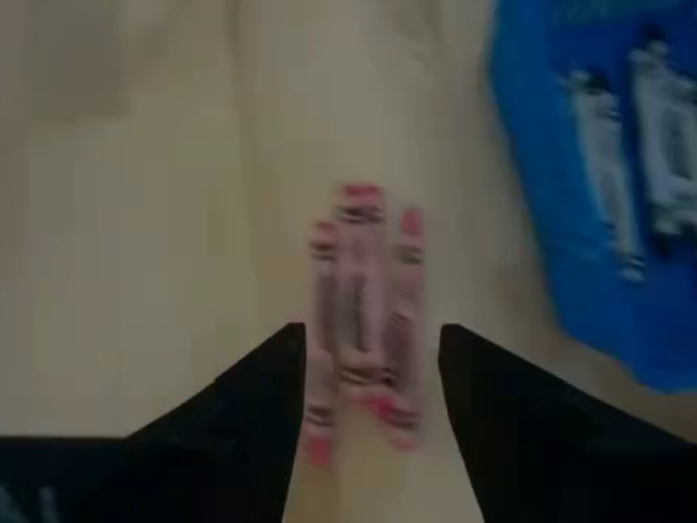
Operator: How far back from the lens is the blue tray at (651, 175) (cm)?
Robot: 18.6 centimetres
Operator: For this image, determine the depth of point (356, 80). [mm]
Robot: 199 millimetres
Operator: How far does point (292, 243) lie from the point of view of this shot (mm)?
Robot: 186 millimetres
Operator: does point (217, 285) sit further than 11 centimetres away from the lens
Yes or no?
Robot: yes
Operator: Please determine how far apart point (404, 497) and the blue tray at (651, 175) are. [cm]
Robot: 15.5 centimetres
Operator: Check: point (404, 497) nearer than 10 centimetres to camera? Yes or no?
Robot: no
